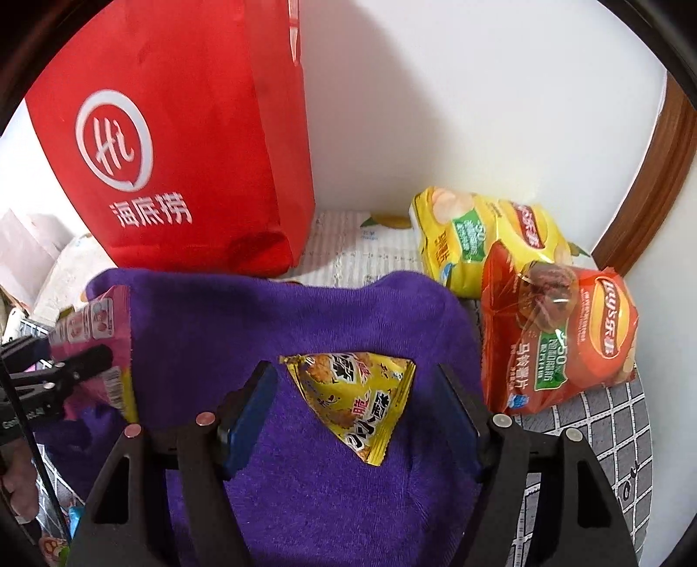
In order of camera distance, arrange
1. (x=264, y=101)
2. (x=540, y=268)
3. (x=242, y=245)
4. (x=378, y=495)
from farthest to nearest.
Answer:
(x=242, y=245) → (x=540, y=268) → (x=378, y=495) → (x=264, y=101)

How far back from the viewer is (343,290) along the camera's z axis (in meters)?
0.181

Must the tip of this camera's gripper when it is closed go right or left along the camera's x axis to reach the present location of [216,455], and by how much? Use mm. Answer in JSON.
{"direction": "left", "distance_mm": 39}

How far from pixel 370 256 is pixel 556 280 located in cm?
16.3

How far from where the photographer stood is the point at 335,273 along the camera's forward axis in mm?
235

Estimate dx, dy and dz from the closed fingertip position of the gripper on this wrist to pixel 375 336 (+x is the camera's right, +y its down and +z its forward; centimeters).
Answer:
(1.3, -1.0, 4.7)

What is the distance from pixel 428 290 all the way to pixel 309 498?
15.6 cm

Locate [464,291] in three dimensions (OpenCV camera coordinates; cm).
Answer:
(8.5, -0.4, 19.5)

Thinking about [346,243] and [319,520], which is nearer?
[319,520]

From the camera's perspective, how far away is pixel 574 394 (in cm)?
14.5

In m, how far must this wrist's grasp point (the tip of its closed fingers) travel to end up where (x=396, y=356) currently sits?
0.051

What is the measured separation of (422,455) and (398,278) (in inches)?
4.81

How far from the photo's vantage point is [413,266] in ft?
0.794

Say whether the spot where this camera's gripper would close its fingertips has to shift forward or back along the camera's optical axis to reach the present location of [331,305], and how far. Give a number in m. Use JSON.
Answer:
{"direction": "forward", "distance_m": 0.049}

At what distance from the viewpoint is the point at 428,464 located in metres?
0.130

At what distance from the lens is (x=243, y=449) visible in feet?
0.218

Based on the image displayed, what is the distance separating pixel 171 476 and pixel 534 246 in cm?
33.9

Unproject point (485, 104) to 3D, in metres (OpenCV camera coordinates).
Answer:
(0.126, -0.183, 0.185)

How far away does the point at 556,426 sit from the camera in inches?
5.76

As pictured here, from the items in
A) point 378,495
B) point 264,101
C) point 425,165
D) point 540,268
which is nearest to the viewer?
point 264,101

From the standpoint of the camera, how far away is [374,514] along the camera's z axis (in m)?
0.121

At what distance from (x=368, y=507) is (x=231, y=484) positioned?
0.088 meters

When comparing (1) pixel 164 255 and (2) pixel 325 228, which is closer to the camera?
(1) pixel 164 255

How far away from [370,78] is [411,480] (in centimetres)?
30.4

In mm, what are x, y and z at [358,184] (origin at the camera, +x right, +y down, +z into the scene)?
(4, -120, 269)

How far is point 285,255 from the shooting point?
0.202m
